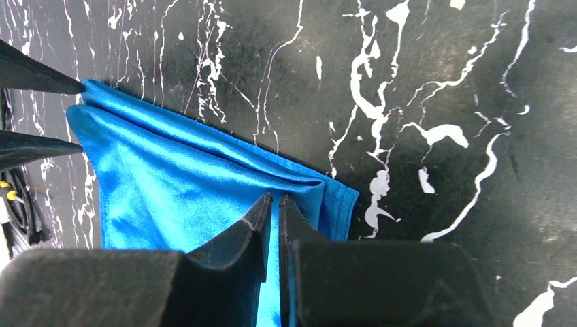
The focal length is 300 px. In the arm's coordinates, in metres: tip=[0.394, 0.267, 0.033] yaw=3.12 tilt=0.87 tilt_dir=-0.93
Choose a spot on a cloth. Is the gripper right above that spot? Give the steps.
Cloth: at (185, 176)
Where the gripper would land: (292, 193)
Offset right in the image ≈ -0.088 m
Offset up in the image ≈ -0.003 m
Image right, in the arm's axes = (cos(yaw), sin(yaw)) = (cos(3.12), sin(3.12)) = (-1.000, 0.022)
Image up, in the arm's axes = (-sin(yaw), cos(yaw)) = (-0.022, -1.000)
Move = offset right × image right + offset up × image up = -0.088 × (-1.000, 0.022) + (-0.003) × (-0.022, -1.000) = (0.088, 0.001) m
Target = tip + move = (0.394, 0.267) + (0.088, 0.001) = (0.482, 0.268) m
Length of the move = √(0.088² + 0.001²) = 0.088 m
Lined up (within 0.02 m)? 0.088 ≥ 0.02, so no
